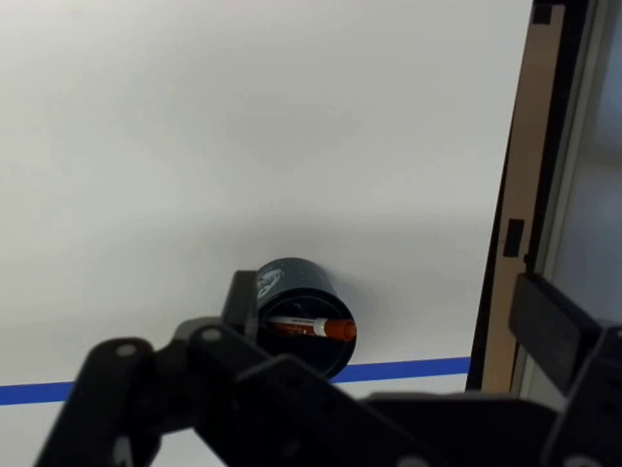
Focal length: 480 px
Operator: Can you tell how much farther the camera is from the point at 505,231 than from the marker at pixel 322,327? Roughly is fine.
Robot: Estimated 0.97 metres.
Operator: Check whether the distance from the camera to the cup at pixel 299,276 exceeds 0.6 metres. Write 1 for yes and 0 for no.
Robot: 0
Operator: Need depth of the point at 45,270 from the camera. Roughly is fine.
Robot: Roughly 0.46 metres from the viewpoint.
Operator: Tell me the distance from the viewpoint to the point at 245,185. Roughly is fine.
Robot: The depth is 0.47 metres.
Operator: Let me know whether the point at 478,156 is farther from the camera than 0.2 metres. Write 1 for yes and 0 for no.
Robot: 1
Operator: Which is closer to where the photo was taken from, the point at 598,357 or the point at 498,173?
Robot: The point at 598,357 is closer.
